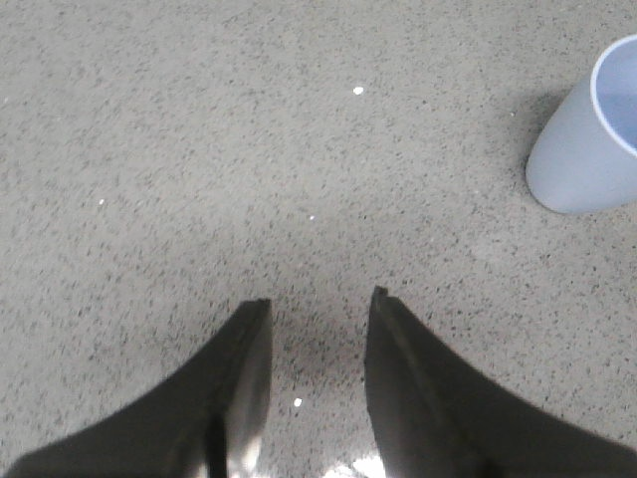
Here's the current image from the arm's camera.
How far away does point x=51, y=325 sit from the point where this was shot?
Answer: Roughly 29.8 centimeters.
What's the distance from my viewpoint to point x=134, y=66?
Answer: Point x=134, y=66 sits about 35.8 centimeters away.
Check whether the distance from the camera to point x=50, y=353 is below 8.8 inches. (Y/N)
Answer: N
